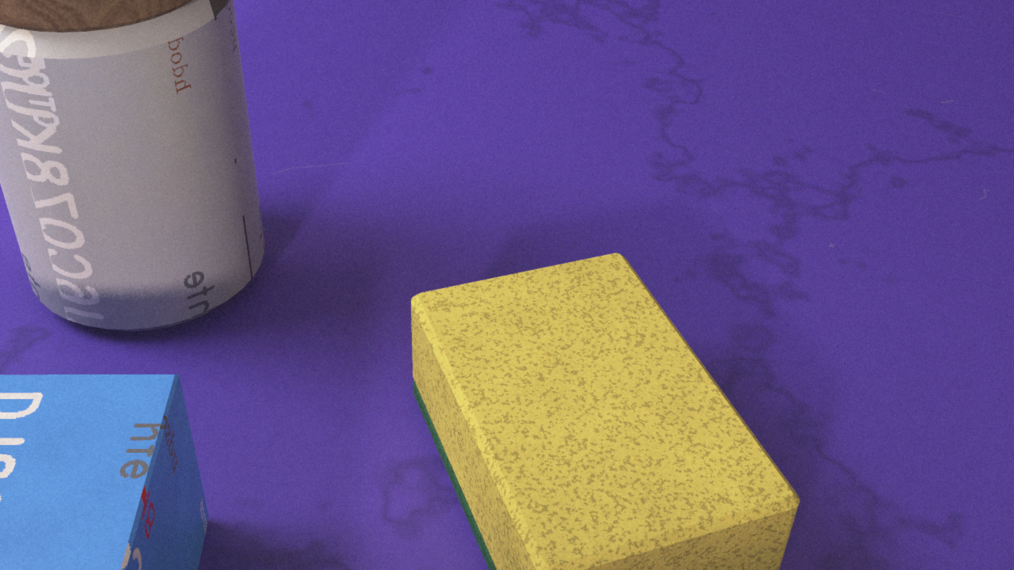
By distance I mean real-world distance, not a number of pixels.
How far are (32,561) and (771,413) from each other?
21.1 centimetres

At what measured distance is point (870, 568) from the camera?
29.8 centimetres

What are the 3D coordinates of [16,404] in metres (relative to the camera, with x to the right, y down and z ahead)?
(-0.113, 0.027, 0.258)

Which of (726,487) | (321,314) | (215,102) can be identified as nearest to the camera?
(726,487)

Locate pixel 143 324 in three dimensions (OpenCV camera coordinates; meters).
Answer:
(-0.114, 0.012, 0.352)

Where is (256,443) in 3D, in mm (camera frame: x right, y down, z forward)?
(-73, 46, 325)

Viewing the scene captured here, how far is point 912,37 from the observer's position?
0.54 metres

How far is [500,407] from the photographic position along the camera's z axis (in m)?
0.28

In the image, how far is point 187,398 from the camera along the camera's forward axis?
338 mm

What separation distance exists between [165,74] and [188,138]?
0.88 inches

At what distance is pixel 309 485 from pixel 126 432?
71 mm

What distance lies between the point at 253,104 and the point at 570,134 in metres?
0.13

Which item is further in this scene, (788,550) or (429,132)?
(429,132)

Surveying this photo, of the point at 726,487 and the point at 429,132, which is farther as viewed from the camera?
the point at 429,132

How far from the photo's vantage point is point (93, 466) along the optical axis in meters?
0.24

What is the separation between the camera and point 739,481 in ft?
0.88

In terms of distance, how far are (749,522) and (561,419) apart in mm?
52

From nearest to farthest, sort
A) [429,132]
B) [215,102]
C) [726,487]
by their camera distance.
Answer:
[726,487]
[215,102]
[429,132]

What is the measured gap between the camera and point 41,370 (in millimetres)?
345

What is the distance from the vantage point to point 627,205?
425 millimetres

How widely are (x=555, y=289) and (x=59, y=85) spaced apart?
145 mm

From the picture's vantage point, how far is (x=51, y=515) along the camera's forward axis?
9.21 inches

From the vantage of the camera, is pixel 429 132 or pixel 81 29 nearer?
pixel 81 29
